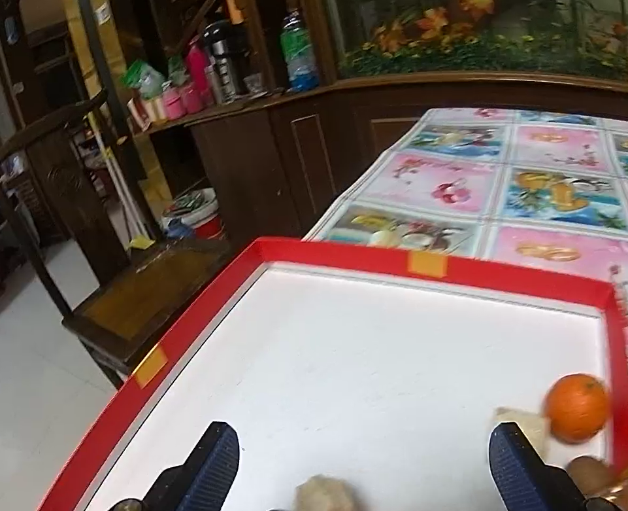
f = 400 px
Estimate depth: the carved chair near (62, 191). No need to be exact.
92 cm
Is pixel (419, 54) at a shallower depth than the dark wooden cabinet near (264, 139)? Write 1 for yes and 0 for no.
1
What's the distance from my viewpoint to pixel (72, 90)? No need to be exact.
351 cm
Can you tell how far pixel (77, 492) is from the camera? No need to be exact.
17 cm
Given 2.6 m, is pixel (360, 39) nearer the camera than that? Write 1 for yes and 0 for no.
1
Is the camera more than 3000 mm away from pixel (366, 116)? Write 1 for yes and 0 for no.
0
